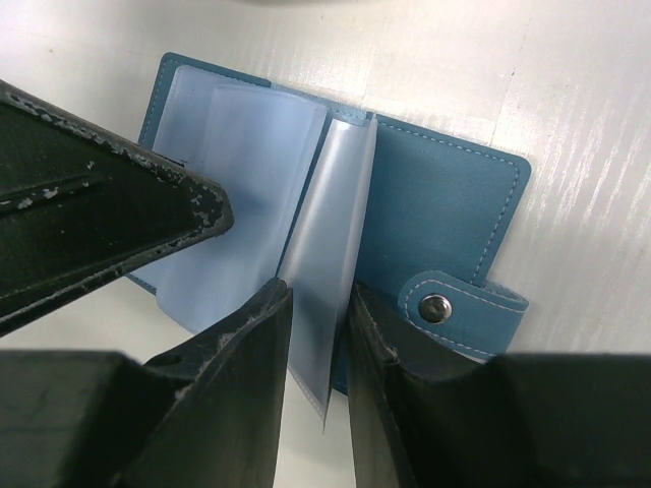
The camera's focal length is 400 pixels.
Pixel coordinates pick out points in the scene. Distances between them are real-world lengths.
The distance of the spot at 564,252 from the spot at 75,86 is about twenty-two centimetres.
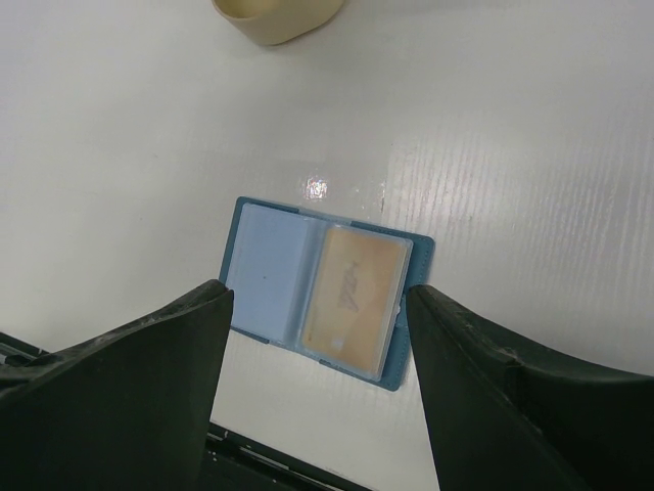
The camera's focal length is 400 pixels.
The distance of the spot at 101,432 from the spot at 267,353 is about twenty-four centimetres.
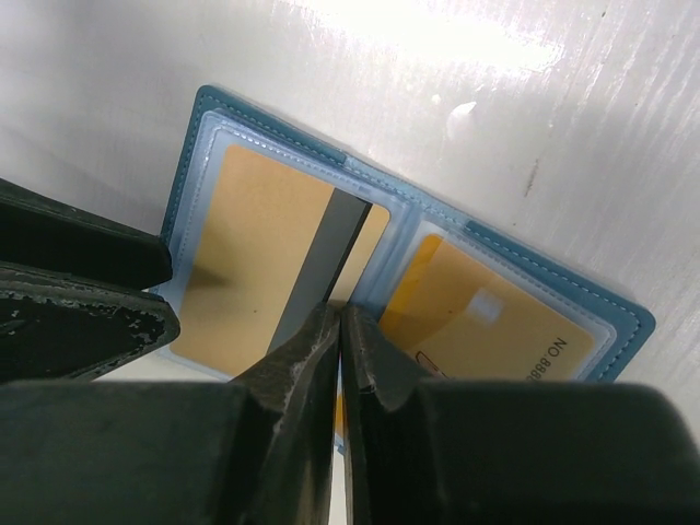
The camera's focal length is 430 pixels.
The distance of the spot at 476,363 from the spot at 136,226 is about fourteen centimetres.
